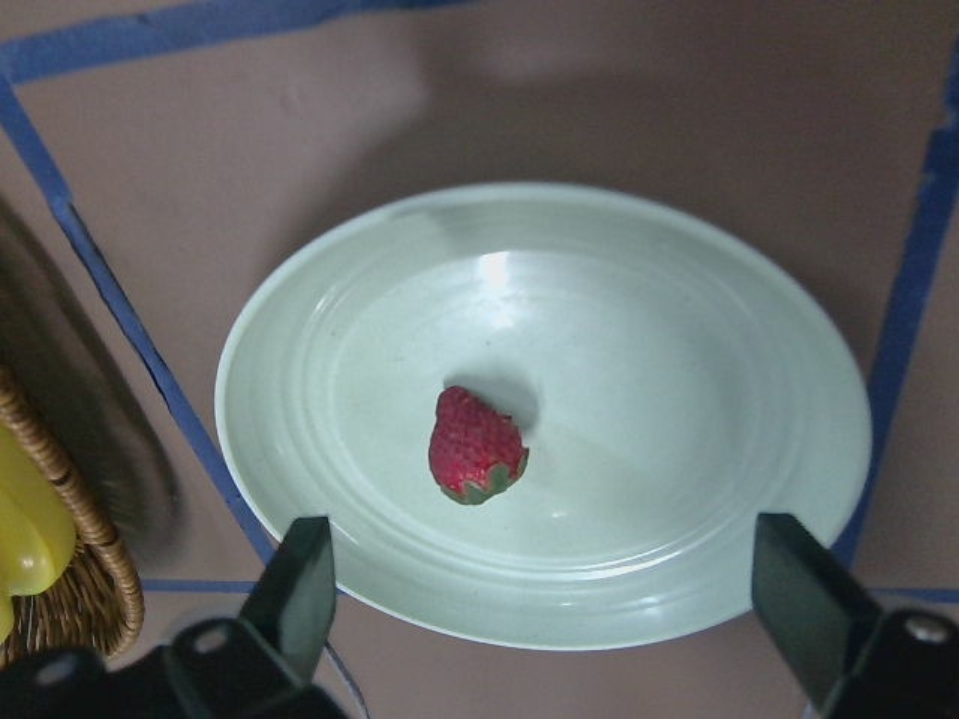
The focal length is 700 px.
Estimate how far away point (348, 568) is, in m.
0.264
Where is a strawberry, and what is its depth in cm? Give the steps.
Pixel: (477, 453)
Edge pixels: (433, 428), (516, 479)
Span in the image = sqrt((516 - 433)**2 + (479 - 428)**2) = 97 px
Real span ~ 3.0 cm
Depth = focal length * real span / span in the image = 700 * 3.0 / 97 = 21.6 cm
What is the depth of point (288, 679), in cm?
8.3
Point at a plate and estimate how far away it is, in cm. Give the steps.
Pixel: (681, 390)
Edge pixels: (216, 416), (868, 416)
Span in the image = 868 - 216 = 652 px
Real span ~ 18.8 cm
Depth = focal length * real span / span in the image = 700 * 18.8 / 652 = 20.2 cm
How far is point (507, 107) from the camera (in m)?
0.168
